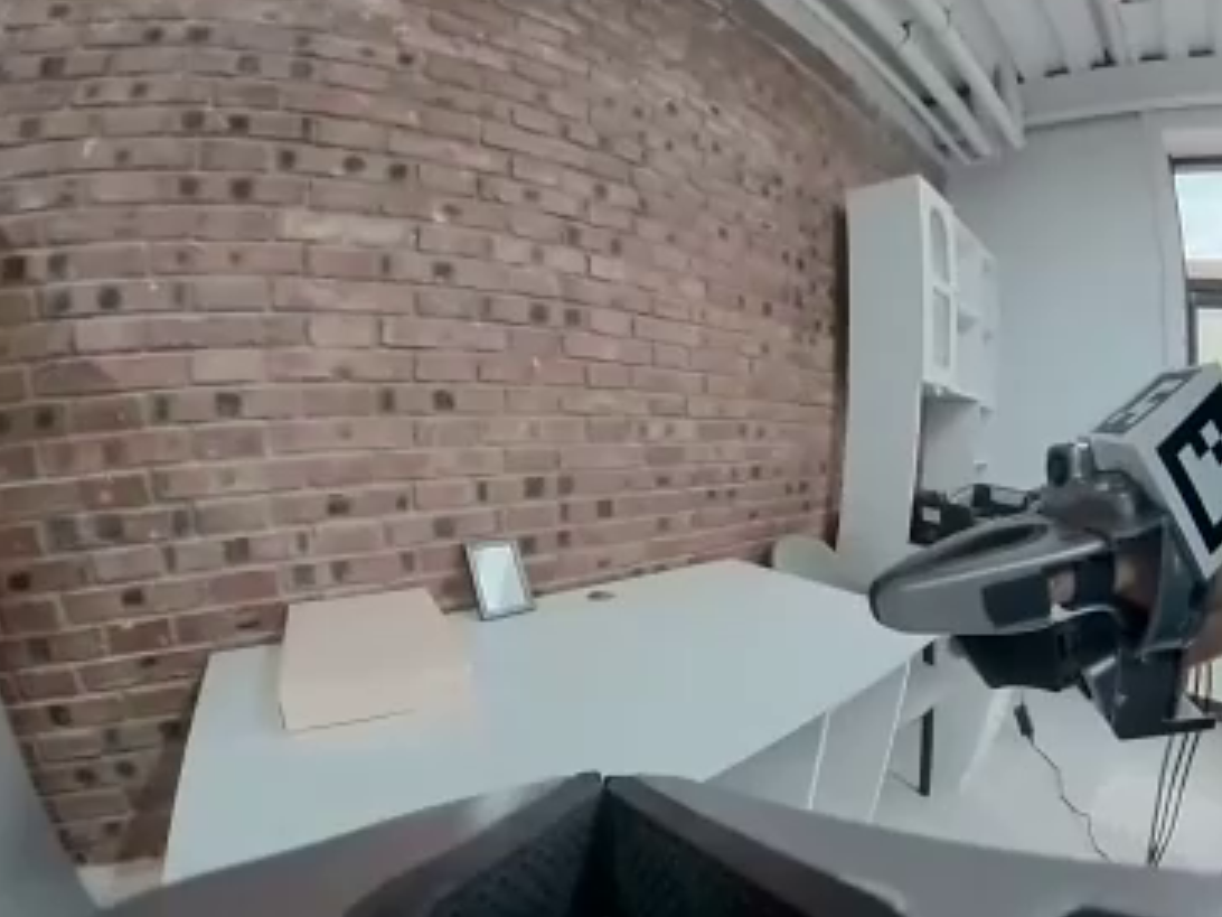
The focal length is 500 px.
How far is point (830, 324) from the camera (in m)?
1.517
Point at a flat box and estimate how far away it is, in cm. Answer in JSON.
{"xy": [364, 666], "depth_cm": 57.9}
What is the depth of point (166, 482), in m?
0.633
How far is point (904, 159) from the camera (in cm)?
172.6
